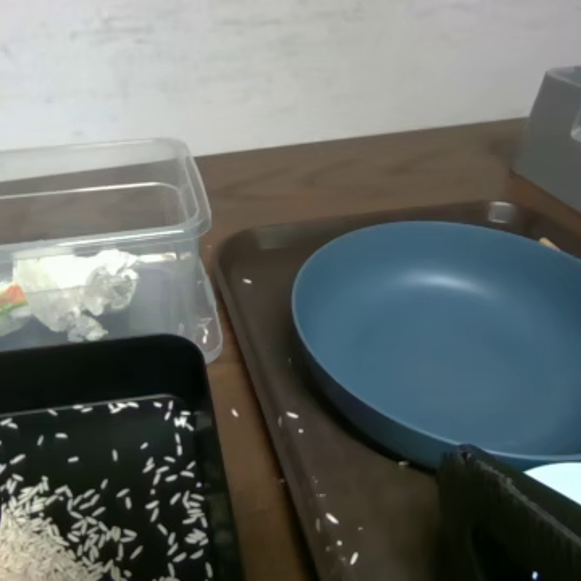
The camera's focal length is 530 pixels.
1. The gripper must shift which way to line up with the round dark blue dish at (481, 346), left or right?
Right
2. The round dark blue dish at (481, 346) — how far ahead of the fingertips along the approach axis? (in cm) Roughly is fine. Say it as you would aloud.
Twenty-two centimetres
